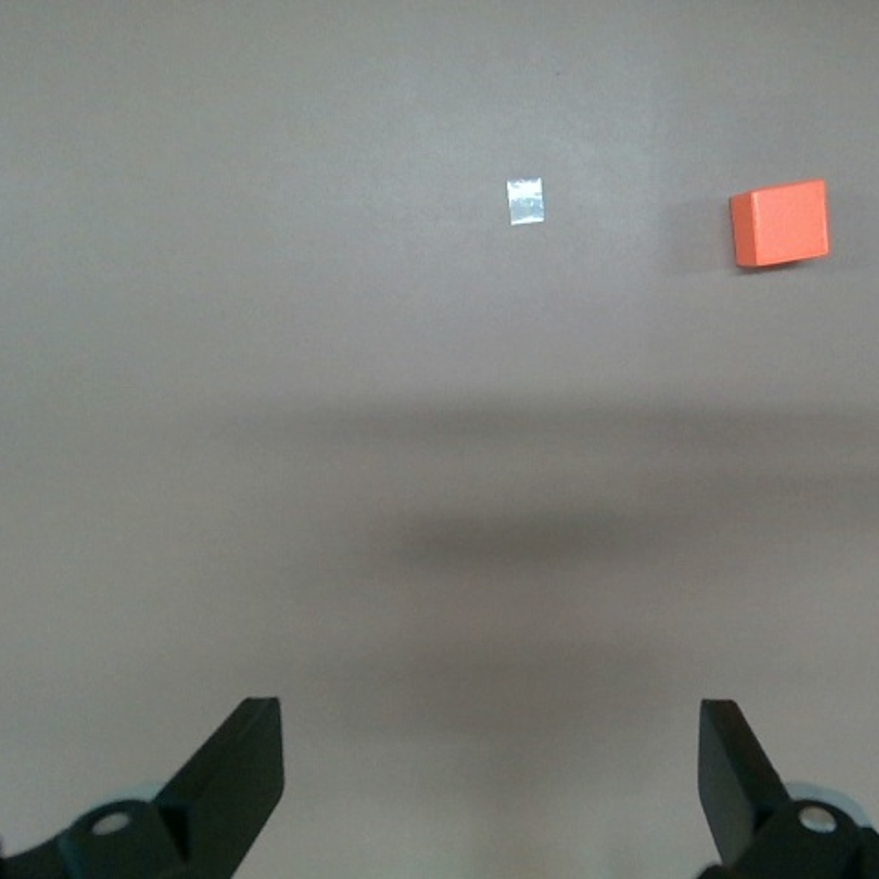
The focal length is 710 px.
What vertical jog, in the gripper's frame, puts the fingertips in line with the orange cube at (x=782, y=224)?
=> Up by 0.182 metres.
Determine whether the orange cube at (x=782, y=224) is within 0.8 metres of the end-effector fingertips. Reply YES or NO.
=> YES.
